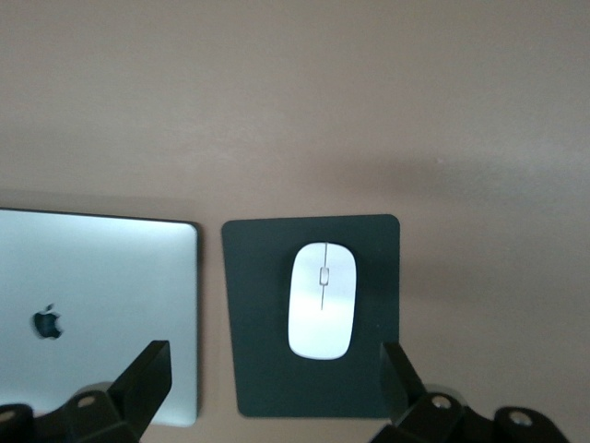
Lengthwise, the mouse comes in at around 113 mm.
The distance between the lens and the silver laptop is 341 mm.
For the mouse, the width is 58 mm.
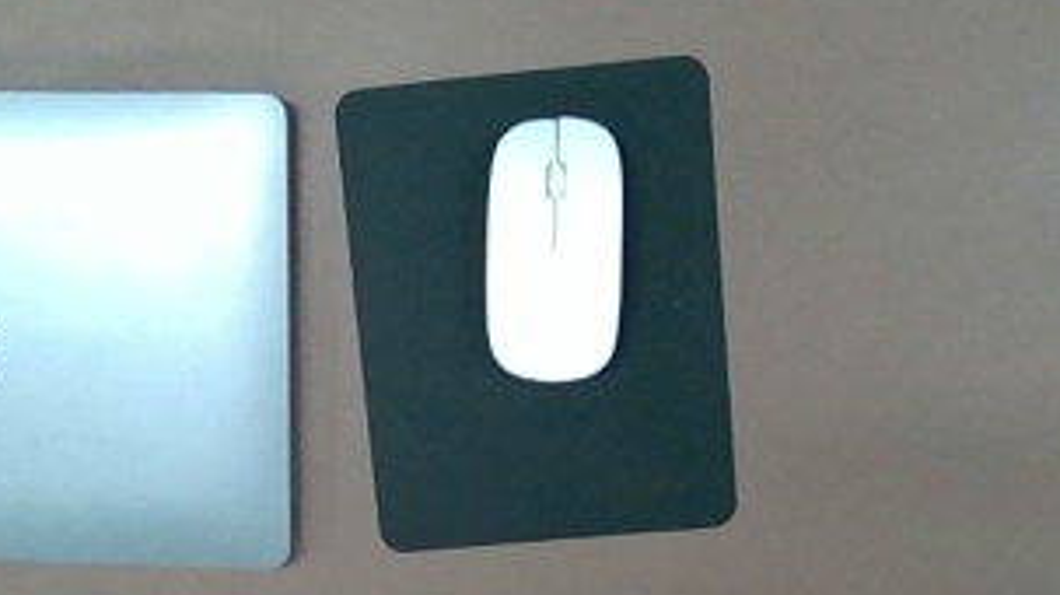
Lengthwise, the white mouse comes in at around 113 mm.
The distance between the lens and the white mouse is 581 mm.
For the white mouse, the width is 57 mm.
